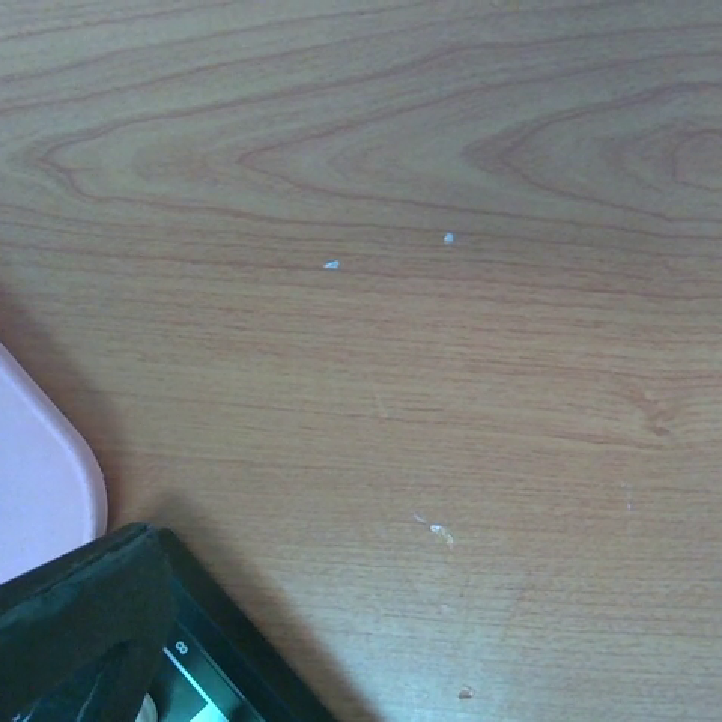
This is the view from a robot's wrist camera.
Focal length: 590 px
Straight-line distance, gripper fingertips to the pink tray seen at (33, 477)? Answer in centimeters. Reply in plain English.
The distance from the fingertips to the pink tray seen at (33, 477) is 15.7 cm.
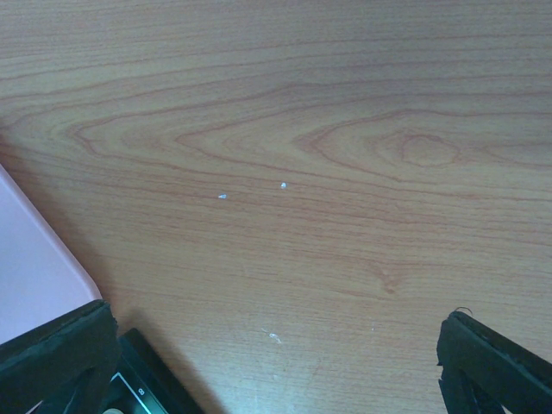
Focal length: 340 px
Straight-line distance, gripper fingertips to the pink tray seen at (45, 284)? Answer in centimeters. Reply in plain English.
The distance from the fingertips to the pink tray seen at (45, 284) is 18.4 cm.
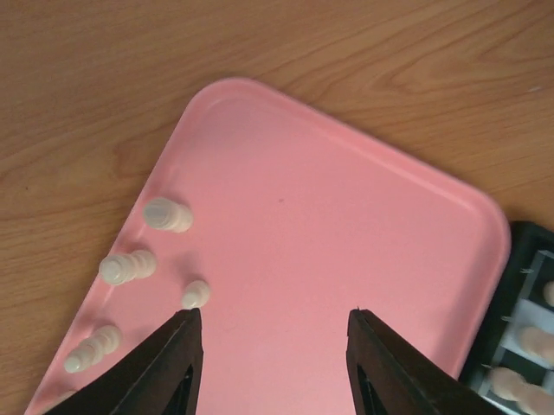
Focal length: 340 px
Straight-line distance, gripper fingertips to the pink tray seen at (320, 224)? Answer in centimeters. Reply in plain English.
The distance from the fingertips to the pink tray seen at (320, 224) is 12.7 cm.
